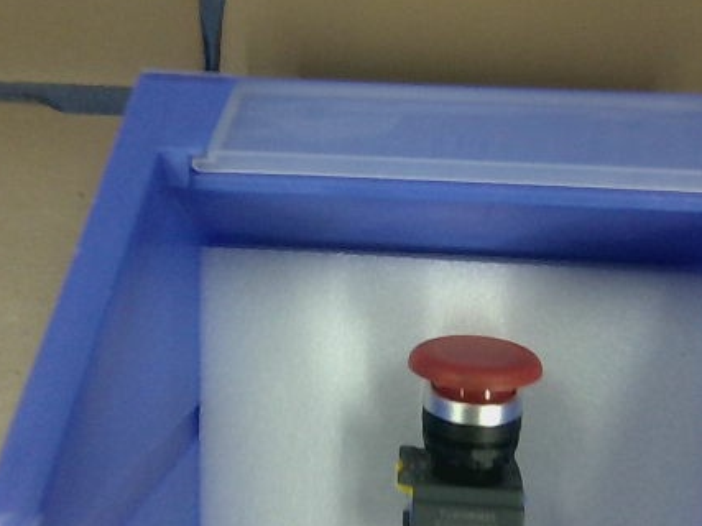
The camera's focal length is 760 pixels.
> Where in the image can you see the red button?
column 472, row 462
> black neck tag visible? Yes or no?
No
